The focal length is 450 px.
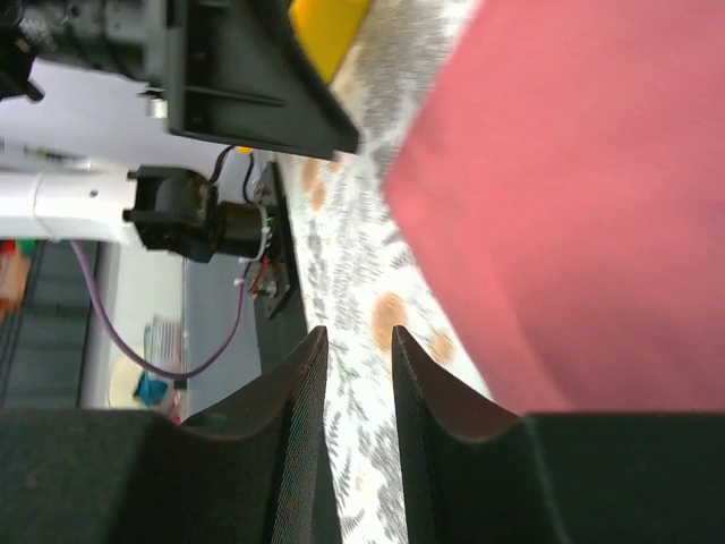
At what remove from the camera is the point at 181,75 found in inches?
8.40

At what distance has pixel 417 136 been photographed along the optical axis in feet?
0.860

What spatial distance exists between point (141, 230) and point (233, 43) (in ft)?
0.883

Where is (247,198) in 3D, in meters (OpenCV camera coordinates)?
(-0.154, -0.104, 0.593)

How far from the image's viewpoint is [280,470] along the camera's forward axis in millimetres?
66

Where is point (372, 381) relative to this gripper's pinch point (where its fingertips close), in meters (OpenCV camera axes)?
(0.008, 0.054, 0.164)

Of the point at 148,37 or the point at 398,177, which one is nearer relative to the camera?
the point at 148,37

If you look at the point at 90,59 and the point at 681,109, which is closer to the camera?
the point at 681,109

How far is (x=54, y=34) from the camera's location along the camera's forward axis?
0.242 m

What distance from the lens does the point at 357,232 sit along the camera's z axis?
1.174 feet

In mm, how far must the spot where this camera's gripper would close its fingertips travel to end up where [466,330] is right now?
88

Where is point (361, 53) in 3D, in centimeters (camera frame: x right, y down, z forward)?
(-0.1, -19.6, 38.9)

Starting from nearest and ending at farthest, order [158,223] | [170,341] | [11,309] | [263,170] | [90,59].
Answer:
[90,59]
[158,223]
[263,170]
[170,341]
[11,309]

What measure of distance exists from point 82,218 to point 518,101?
0.390 metres

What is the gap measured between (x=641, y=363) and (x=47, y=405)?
2.537m

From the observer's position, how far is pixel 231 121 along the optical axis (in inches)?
9.05

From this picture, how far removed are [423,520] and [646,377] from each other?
4.54 inches

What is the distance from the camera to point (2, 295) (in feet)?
7.098

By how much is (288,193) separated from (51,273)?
95.73 inches

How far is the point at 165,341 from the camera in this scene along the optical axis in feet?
6.204

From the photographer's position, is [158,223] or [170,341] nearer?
[158,223]

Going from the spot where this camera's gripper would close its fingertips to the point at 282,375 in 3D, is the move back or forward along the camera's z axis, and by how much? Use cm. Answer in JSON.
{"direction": "back", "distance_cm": 5.1}

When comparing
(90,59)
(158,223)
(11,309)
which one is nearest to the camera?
(90,59)

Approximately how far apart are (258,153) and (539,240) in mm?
509

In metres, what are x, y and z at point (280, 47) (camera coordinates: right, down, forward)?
(-0.041, -0.115, 0.221)

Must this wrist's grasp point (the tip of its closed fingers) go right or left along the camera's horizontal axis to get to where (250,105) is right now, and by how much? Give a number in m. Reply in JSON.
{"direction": "left", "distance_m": 0.056}

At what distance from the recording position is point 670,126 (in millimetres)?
147
